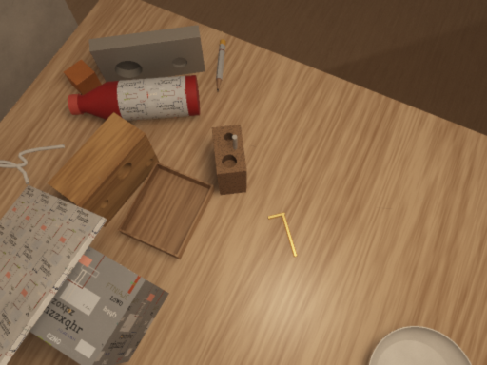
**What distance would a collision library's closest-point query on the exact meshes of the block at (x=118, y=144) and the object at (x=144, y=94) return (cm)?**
2.7

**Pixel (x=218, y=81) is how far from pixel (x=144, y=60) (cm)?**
11.5

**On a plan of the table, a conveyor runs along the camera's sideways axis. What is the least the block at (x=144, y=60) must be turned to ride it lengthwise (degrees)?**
9

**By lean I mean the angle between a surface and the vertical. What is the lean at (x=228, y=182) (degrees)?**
0

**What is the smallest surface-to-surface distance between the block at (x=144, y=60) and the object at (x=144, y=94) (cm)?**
2.3

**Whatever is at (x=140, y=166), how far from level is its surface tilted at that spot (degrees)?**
90

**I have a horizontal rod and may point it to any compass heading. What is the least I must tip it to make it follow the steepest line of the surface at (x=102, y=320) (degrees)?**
0

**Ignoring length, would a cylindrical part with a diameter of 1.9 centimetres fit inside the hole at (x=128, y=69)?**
yes

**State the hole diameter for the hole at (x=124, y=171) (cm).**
2.6

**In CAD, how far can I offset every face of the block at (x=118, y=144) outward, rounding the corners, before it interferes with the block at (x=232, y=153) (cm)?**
8.3

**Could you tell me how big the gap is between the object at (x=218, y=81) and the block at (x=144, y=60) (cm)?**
1.9

